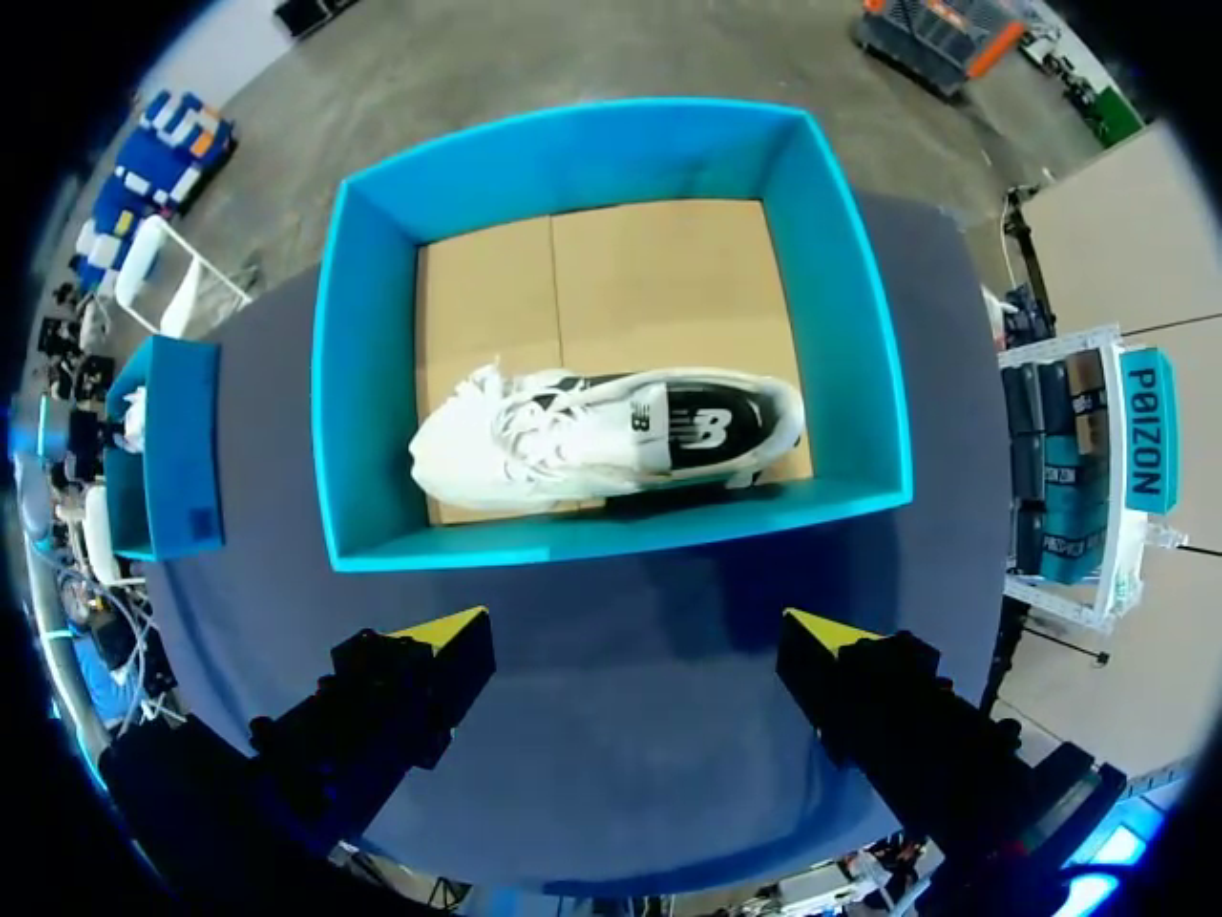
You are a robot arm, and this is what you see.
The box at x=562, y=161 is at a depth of 252 mm.
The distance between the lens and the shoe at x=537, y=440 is 250 mm.
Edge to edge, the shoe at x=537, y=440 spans 73 mm.
